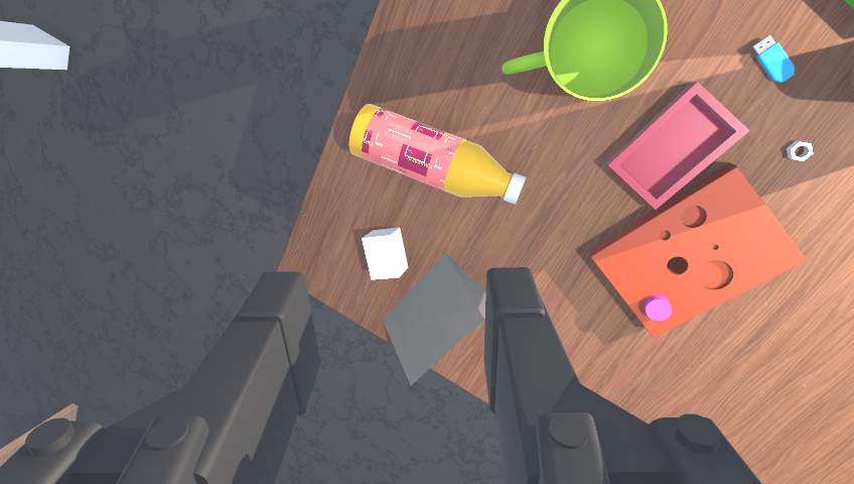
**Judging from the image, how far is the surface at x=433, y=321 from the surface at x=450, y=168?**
188 mm

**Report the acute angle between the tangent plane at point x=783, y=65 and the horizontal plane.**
0°

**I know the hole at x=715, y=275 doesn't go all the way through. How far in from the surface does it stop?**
5 mm

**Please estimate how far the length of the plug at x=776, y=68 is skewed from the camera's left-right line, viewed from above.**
50°

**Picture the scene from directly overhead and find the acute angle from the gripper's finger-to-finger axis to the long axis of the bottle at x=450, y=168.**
20°

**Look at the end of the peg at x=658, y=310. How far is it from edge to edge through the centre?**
24 mm

